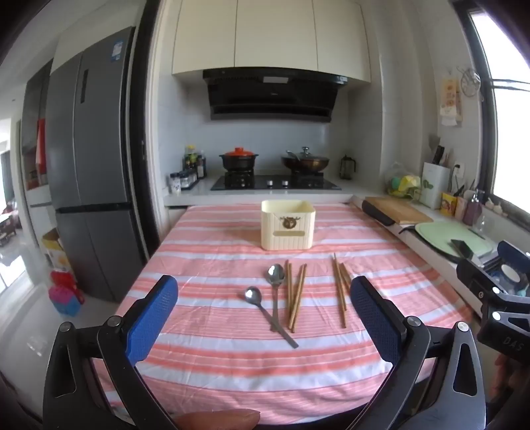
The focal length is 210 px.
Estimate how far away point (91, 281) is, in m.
1.129
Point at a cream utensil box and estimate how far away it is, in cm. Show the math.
Location: (288, 221)
Edge pixels: (261, 225), (314, 225)
Size in pixels = 314 - 261 = 53 px
Real size: about 16.0 cm
Depth = focal length * real size / size in pixels = 210 * 16.0 / 53 = 63.4 cm
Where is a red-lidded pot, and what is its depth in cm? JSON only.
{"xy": [238, 160], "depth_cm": 119.2}
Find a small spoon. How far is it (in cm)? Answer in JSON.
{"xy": [252, 294], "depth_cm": 42.3}
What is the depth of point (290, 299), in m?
0.428
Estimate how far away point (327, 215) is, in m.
0.905
